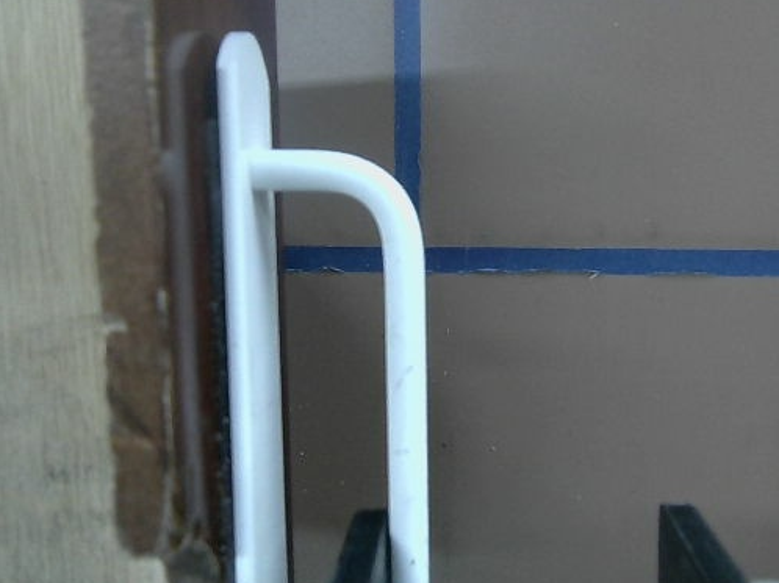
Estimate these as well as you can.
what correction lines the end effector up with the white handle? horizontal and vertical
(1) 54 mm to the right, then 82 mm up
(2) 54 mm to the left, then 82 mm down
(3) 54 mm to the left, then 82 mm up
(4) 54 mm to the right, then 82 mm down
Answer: 3
